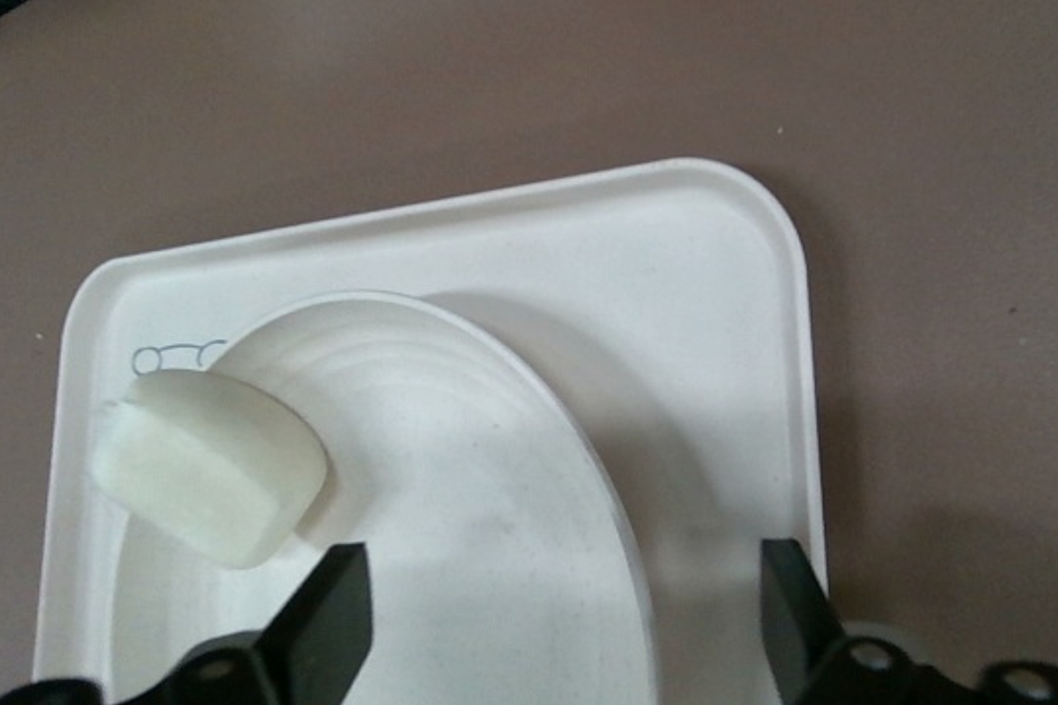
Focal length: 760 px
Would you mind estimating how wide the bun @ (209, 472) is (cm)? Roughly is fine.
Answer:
6 cm
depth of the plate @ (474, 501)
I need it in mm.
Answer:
214 mm
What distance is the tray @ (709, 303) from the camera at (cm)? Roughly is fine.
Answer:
20 cm
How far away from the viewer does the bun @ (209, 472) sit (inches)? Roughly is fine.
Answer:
8 in
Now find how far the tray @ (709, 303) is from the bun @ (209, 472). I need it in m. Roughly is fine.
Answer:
0.14 m
